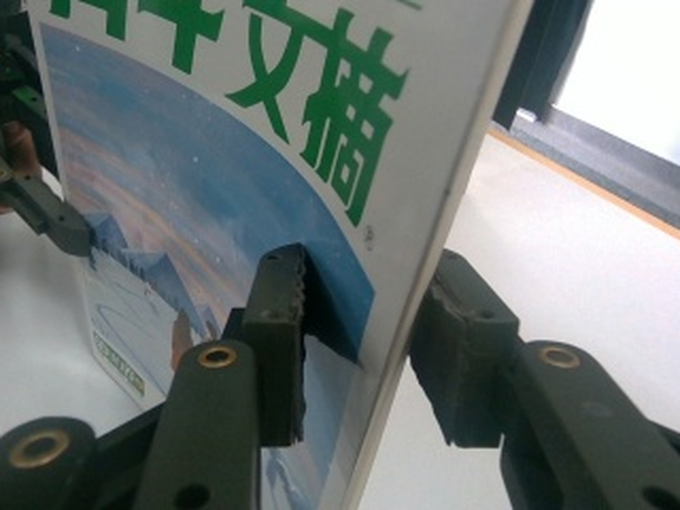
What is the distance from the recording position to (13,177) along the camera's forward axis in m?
0.20

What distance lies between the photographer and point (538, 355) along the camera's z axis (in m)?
0.07

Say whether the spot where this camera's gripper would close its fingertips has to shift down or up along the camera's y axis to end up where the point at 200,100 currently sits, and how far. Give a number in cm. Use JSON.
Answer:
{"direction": "up", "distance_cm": 4.4}

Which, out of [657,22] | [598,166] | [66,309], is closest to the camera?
[66,309]

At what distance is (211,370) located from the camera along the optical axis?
0.06 metres

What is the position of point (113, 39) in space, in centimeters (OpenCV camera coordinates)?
(-6.7, -6.4, 13.2)

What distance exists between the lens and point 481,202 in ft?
1.33

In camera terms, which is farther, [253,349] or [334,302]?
[334,302]

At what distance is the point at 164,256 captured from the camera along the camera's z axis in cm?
17.0

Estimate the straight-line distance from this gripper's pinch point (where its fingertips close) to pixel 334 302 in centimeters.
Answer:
2.0

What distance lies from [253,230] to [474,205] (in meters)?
0.32

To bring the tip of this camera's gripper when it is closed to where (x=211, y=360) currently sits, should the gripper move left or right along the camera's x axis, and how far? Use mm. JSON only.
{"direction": "left", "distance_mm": 22}

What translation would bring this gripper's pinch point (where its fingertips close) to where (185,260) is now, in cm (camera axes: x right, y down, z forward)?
(-5.8, -0.4, 4.8)

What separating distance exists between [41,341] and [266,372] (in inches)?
10.55

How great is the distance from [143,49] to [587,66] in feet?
6.13

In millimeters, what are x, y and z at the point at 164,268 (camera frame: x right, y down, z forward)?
(-67, 5, 173)

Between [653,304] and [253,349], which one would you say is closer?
[253,349]

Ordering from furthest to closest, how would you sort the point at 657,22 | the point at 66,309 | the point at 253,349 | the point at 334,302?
the point at 657,22 > the point at 66,309 > the point at 334,302 > the point at 253,349

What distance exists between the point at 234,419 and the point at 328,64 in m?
0.06

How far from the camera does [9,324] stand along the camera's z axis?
284 millimetres

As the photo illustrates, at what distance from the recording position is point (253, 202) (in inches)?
4.29

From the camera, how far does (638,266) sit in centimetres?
35.5

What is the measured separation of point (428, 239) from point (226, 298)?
0.292ft

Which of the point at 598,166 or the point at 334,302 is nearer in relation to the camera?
the point at 334,302

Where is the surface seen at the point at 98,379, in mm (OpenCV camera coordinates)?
(-139, 72, 259)

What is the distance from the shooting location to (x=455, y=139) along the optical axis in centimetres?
6.6

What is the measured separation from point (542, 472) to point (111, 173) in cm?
17.0
